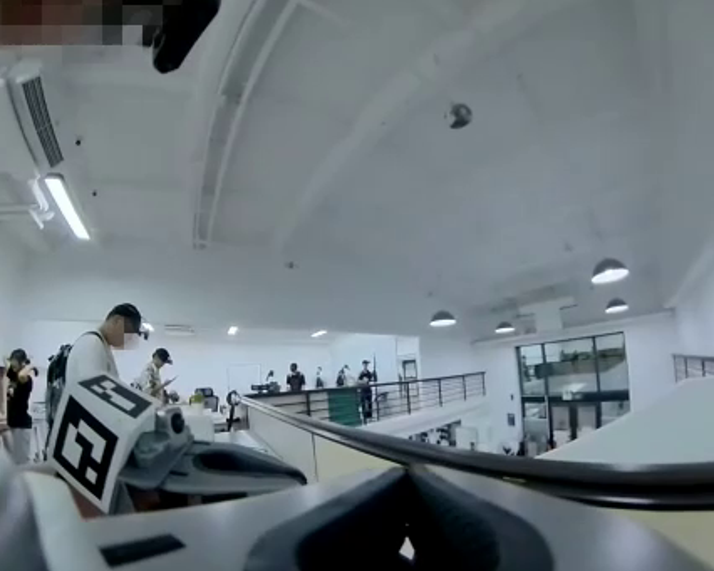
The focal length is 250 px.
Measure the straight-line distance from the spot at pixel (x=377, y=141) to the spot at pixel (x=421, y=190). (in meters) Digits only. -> 0.86
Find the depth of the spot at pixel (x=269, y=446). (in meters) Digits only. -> 1.60
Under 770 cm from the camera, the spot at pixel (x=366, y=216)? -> Yes.
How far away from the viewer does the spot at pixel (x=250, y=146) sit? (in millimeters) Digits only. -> 2702
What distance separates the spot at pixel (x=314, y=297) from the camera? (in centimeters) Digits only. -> 458
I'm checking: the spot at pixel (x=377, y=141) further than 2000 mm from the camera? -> Yes.
